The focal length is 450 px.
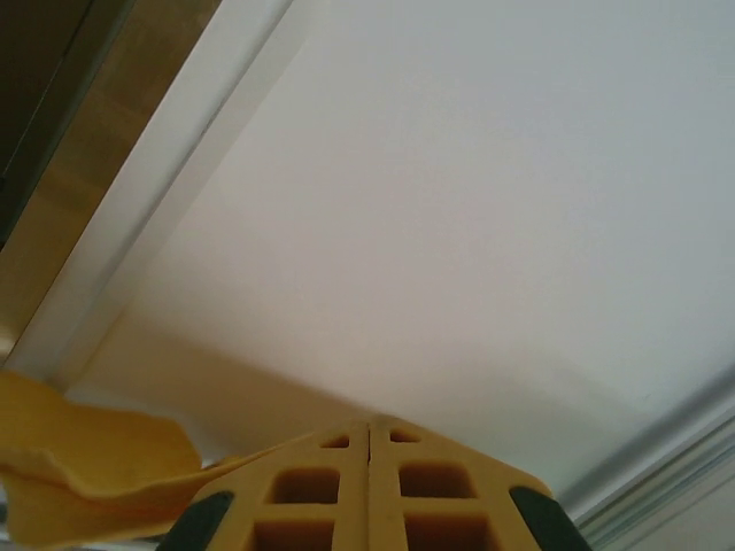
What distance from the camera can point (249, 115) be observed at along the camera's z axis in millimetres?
378

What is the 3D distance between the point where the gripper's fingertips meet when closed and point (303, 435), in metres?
0.557

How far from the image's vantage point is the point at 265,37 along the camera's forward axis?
0.348 metres

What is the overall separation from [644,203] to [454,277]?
0.245 metres

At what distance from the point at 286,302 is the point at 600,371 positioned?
51.5 cm

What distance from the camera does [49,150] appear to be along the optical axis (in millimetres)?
351

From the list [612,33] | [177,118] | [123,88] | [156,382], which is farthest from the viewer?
[156,382]

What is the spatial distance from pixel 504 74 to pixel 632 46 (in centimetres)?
12.8

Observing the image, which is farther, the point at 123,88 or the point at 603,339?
the point at 603,339

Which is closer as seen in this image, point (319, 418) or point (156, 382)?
point (156, 382)

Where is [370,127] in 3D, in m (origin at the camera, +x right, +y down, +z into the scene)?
(0.007, -0.131, 0.405)

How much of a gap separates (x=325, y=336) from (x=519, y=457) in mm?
480

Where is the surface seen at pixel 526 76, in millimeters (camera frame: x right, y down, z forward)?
(151, -181, 410)

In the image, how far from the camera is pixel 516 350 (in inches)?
24.40

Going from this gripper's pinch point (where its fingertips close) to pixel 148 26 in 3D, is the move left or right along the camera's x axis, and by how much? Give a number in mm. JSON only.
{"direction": "left", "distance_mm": 156}

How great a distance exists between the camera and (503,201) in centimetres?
47.8

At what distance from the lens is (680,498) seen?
77.9 centimetres

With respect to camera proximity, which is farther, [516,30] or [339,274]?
[339,274]

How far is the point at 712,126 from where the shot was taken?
0.486m

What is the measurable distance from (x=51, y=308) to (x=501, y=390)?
575mm

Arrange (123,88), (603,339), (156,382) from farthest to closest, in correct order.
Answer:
(603,339), (156,382), (123,88)

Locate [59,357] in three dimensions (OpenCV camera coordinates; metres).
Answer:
(-0.313, 0.088, 0.456)

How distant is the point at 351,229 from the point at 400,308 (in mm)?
125

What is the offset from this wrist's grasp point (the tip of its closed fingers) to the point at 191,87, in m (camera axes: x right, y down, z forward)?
(-0.137, -0.181, 0.259)

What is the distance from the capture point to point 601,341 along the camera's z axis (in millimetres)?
654

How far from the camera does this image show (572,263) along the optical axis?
0.553 meters

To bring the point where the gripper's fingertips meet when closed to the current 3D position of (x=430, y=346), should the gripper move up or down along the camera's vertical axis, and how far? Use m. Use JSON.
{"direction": "down", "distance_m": 0.060}
